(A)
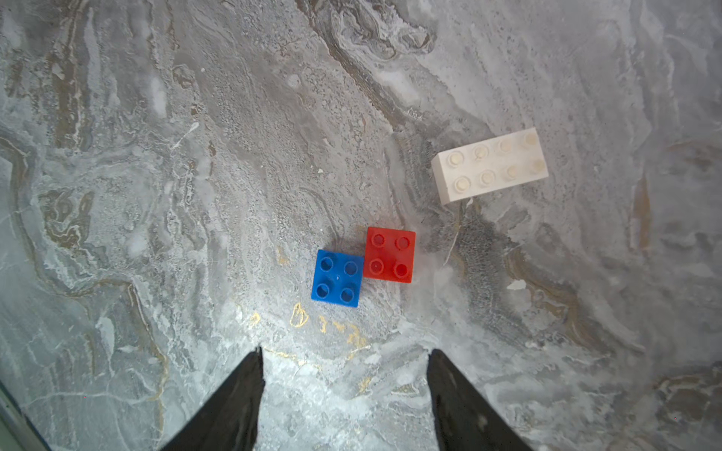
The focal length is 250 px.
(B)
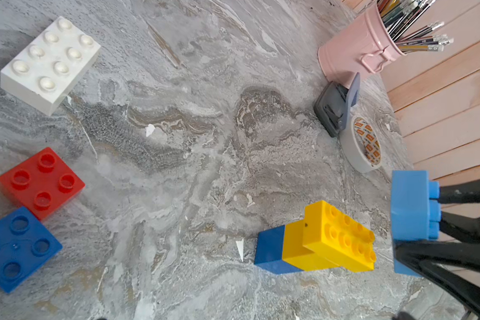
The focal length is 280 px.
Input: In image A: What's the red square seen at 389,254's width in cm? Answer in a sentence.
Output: To fit around the red square seen at 389,254, the fingers should spread 3.2cm.
